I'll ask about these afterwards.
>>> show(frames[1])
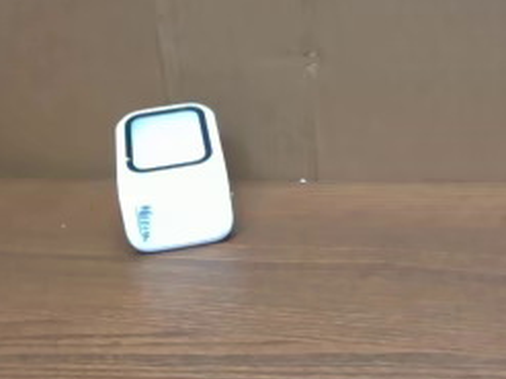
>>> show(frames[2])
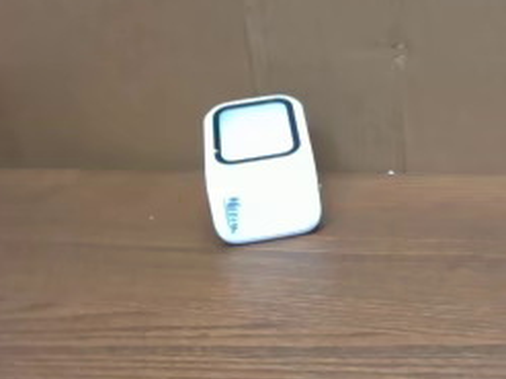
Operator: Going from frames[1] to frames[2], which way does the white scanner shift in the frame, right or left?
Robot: Right.
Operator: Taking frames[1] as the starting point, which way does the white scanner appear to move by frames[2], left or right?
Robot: Right.
